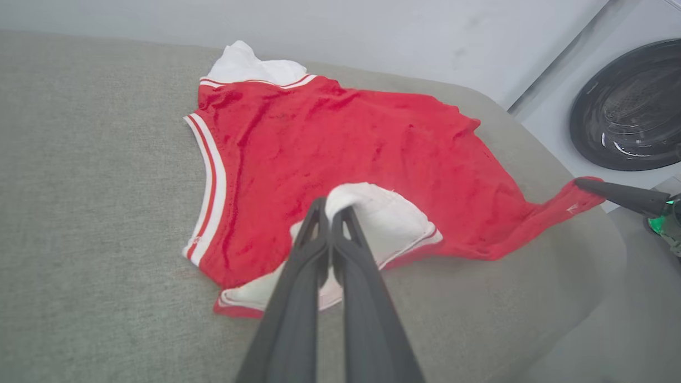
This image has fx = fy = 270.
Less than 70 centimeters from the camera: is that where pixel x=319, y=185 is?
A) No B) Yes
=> B
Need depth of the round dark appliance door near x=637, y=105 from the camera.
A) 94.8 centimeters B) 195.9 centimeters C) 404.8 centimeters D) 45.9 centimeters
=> A
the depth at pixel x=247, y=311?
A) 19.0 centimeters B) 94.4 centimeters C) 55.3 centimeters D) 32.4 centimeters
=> A
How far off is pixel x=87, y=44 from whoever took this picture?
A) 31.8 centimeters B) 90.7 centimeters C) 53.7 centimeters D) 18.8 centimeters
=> A
